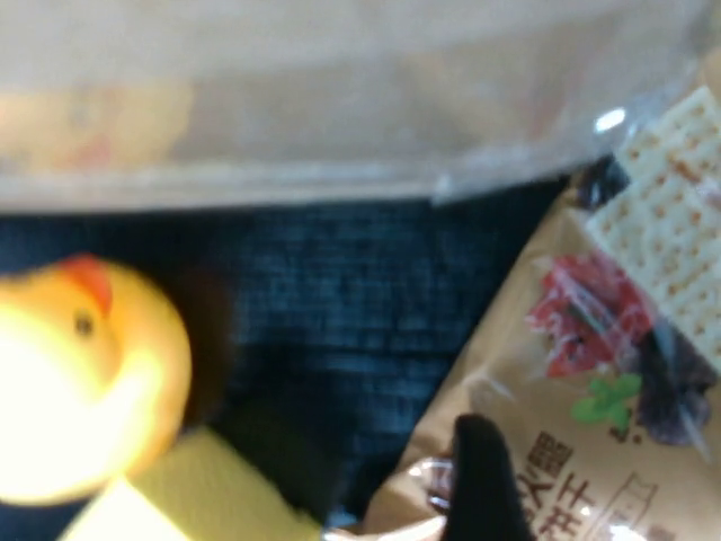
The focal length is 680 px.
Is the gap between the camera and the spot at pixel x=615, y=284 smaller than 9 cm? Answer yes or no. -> No.
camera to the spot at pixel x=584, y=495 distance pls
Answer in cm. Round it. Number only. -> 13
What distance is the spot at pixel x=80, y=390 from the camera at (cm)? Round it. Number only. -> 12
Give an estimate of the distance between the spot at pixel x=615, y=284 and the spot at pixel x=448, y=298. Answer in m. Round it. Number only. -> 0.03
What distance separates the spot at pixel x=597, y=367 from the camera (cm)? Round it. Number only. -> 13
